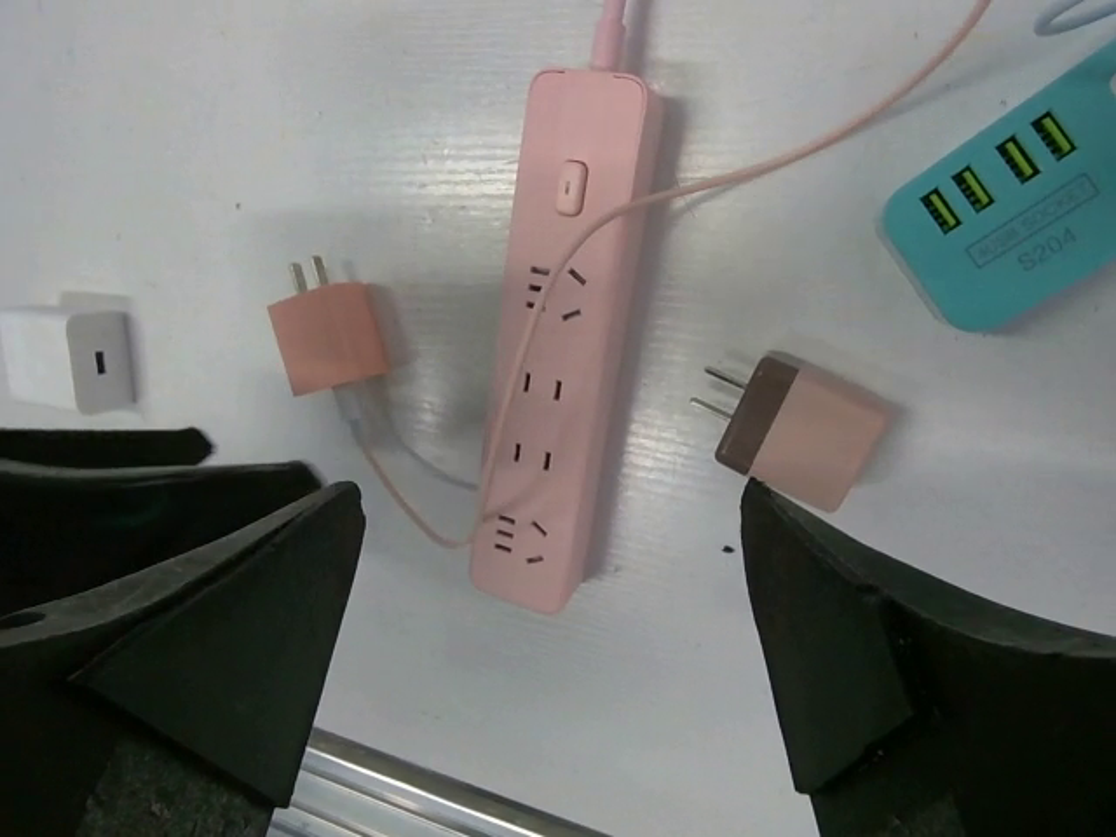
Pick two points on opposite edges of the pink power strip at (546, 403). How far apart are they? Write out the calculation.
Physical size ≈ 20.0 cm
Edges: (513, 602), (601, 72)
Size in pixels = √((601 - 513)² + (602 - 72)²) = 537 px
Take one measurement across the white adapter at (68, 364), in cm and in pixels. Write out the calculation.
Physical size ≈ 5.3 cm
Edges: (68, 307), (68, 408)
Size in pixels = 408 - 307 = 101 px
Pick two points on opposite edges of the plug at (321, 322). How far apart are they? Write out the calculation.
Physical size ≈ 4.4 cm
Edges: (276, 334), (374, 310)
Size in pixels = √((374 - 276)² + (334 - 310)²) = 101 px
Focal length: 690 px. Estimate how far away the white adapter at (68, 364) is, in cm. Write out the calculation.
Distance = focal length · physical size / size in pixels = 690 · 5.3 / 101 = 36.2 cm
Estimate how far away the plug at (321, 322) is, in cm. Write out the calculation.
Distance = focal length · physical size / size in pixels = 690 · 4.4 / 101 = 30.1 cm
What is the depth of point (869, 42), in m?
0.216
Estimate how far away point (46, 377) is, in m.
0.361
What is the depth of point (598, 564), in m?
0.293
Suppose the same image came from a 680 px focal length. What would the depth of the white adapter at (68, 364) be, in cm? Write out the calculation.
Distance = focal length · physical size / size in pixels = 680 · 5.3 / 101 = 35.7 cm
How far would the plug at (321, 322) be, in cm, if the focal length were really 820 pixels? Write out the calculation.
Distance = focal length · physical size / size in pixels = 820 · 4.4 / 101 = 35.7 cm
